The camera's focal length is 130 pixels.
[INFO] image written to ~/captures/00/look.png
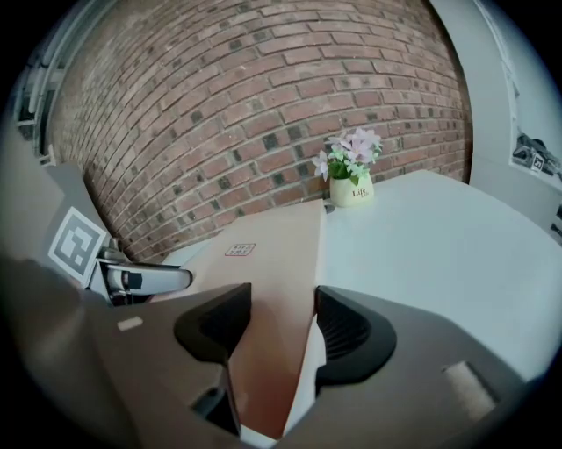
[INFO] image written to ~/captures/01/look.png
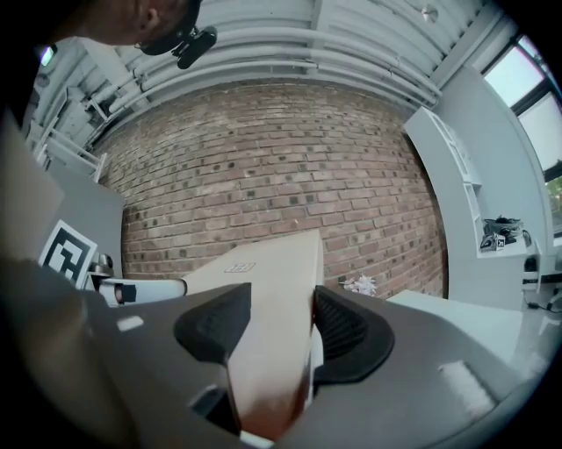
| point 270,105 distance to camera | 72.4 cm |
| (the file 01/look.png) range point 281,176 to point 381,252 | 66.3 cm |
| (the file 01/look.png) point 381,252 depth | 60.0 cm |
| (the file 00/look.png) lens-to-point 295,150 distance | 37.5 cm |
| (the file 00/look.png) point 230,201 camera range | 44.3 cm |
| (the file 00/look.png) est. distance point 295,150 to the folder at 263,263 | 36.6 cm |
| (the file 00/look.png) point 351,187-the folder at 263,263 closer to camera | The folder at 263,263 |
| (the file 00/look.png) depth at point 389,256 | 18.4 cm |
